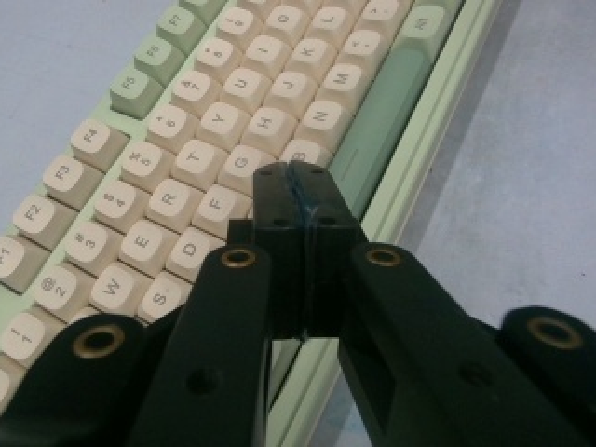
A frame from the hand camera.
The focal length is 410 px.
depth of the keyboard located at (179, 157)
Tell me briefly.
The range from the camera to the keyboard located at (179, 157) is 15.3 centimeters.
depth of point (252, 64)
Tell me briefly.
The range from the camera to point (252, 64) is 16.9 centimeters.
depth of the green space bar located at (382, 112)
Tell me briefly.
The range from the camera to the green space bar located at (382, 112) is 15.0 centimeters.
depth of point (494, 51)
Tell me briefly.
The range from the camera to point (494, 51) is 18.7 centimeters.
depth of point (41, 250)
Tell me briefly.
The range from the camera to point (41, 250) is 14.9 centimeters.
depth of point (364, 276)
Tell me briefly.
The range from the camera to point (364, 276) is 7.5 centimeters.
